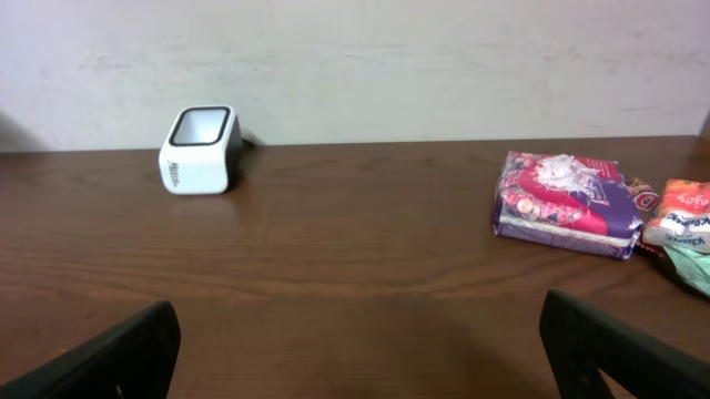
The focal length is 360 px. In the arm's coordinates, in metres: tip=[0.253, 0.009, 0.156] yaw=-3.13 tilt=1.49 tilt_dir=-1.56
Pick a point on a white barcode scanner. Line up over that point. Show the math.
White barcode scanner: pixel (198, 159)
Going straight down, the gripper lands: below the picture
Error right in the picture: about -0.196 m
Error up in the picture: about 0.346 m
Picture right, in the arm's axes = (cos(yaw), sin(yaw)) = (cos(-3.13), sin(-3.13)) = (-1.000, -0.012)
Picture up, in the arm's axes = (-sin(yaw), cos(yaw)) = (0.012, -1.000)
Move = error right * picture right + error up * picture up = -0.196 * (-1.000, -0.012) + 0.346 * (0.012, -1.000) = (0.200, -0.344) m
Target = tip + move = (0.253, 0.009) + (0.200, -0.344) = (0.453, -0.335) m
Distance to move = sqrt(0.200^2 + (-0.344)^2) = 0.398 m
Lined up before the move (within 0.02 m)? 0.398 >= 0.02, so no
